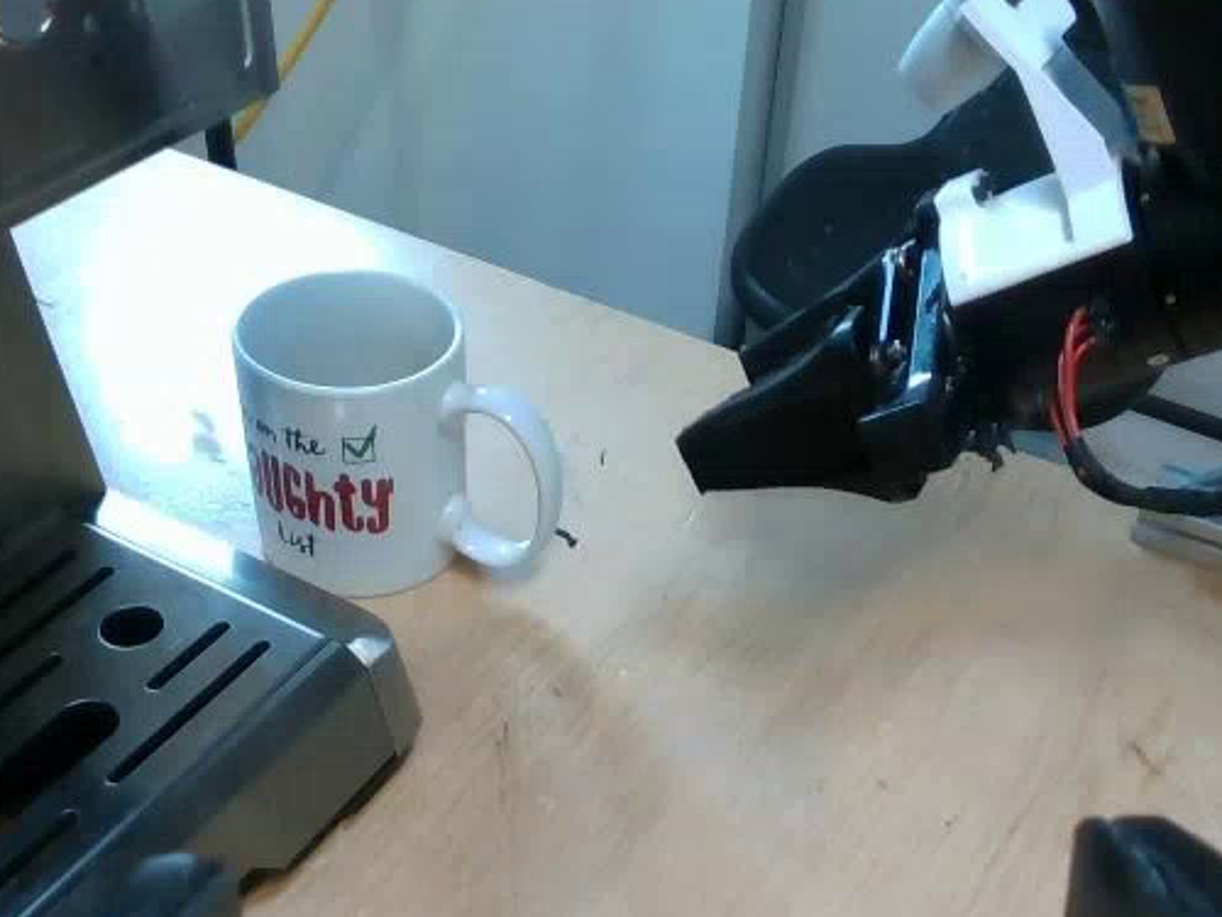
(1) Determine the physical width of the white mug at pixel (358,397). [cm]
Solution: That'd be about 10.3 cm.
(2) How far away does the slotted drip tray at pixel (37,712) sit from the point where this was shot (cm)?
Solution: Roughly 42.7 cm.
